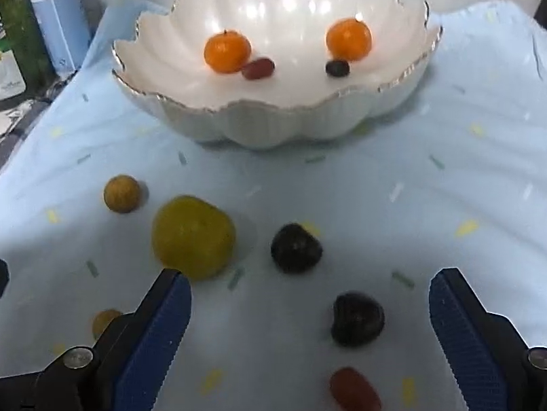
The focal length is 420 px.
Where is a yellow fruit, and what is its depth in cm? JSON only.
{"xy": [192, 245], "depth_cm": 21.0}
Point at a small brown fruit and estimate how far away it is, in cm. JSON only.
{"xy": [122, 193], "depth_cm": 26.5}
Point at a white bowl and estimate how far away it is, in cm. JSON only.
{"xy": [236, 117], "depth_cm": 25.1}
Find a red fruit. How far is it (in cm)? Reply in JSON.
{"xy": [354, 392], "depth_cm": 16.9}
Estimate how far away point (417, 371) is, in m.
0.181
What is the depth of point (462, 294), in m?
0.099
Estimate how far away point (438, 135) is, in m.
0.322
